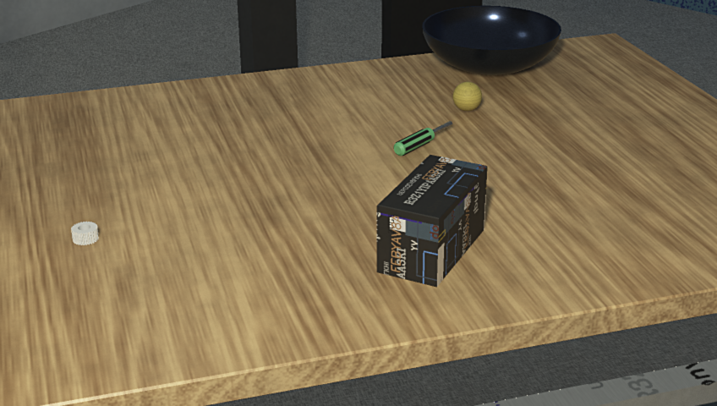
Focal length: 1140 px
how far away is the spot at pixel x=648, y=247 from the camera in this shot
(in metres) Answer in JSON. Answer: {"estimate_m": 1.16}
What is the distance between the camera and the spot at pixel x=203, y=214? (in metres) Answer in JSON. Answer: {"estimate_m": 1.23}
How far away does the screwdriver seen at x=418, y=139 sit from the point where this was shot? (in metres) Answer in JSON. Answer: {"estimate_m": 1.37}
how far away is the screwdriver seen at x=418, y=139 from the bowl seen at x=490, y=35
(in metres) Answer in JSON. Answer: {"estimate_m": 0.39}
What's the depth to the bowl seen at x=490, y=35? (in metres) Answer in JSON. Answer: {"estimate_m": 1.69}
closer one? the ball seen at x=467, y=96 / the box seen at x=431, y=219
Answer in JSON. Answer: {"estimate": "box"}
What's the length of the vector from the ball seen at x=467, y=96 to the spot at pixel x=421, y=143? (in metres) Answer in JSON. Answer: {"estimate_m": 0.12}
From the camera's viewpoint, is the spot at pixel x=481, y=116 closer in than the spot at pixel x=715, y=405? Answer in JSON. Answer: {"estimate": false}
